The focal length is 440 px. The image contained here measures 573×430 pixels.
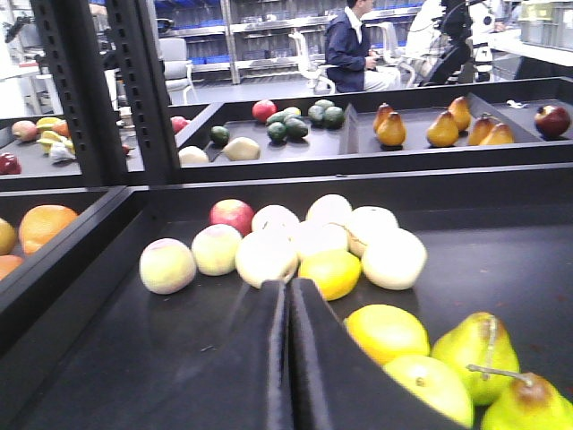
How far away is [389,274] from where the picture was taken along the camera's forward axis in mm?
568

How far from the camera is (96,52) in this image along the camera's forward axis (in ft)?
2.797

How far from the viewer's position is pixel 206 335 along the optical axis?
0.551 m

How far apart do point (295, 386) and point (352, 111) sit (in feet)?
4.628

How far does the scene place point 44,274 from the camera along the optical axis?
23.10 inches

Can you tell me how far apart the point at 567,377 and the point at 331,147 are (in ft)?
2.838

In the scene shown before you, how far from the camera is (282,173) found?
0.923m

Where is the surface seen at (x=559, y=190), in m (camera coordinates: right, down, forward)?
(0.478, -0.020, 0.779)

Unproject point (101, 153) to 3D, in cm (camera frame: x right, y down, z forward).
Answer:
(-36.5, -9.7, 89.3)

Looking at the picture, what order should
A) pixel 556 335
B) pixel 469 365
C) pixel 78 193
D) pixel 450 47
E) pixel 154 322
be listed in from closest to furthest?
1. pixel 469 365
2. pixel 556 335
3. pixel 154 322
4. pixel 78 193
5. pixel 450 47

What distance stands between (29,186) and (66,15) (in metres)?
0.405

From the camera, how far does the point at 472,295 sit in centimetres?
57.4

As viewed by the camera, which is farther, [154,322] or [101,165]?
[101,165]

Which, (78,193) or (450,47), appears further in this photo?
(450,47)

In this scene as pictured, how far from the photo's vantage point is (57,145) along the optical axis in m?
1.323

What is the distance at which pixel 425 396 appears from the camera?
0.354 m

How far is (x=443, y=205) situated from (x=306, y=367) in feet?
2.573

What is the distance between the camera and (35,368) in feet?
1.647

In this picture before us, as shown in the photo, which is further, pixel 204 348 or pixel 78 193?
pixel 78 193

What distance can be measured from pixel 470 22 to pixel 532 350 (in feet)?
6.747

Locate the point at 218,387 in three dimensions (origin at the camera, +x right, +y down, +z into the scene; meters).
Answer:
(-0.010, 0.029, 0.069)

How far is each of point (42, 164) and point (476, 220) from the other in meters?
1.202

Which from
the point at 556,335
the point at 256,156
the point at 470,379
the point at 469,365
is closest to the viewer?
the point at 469,365
